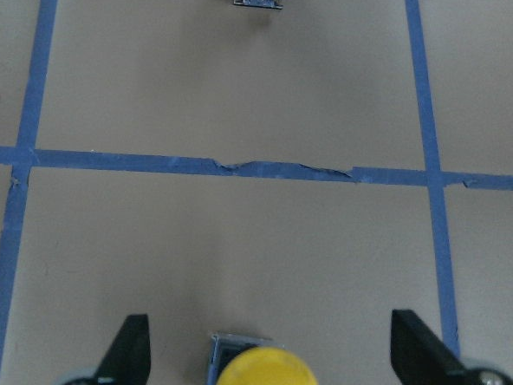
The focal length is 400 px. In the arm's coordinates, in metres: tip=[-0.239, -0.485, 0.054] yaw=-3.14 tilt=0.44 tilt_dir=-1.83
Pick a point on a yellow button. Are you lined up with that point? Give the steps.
Yellow button: pixel (262, 365)
Spot straight below the gripper: (247, 318)
Gap right in the picture ≈ 0.004 m
Gap up in the picture ≈ -0.020 m
Picture right, in the arm's axes = (cos(yaw), sin(yaw)) = (cos(-3.14), sin(-3.14)) = (-1.000, -0.002)
Picture up, in the arm's axes = (-sin(yaw), cos(yaw)) = (0.002, -1.000)
Move = gap right * picture right + gap up * picture up = 0.004 * (-1.000, -0.002) + (-0.020) * (0.002, -1.000) = (-0.004, 0.020) m
Target = tip + move = (-0.239, -0.485) + (-0.004, 0.020) = (-0.243, -0.465) m
Length of the move = sqrt((-0.004)^2 + 0.020^2) = 0.02040 m
Lined up (within 0.02 m)? 0.02040 >= 0.02, so no
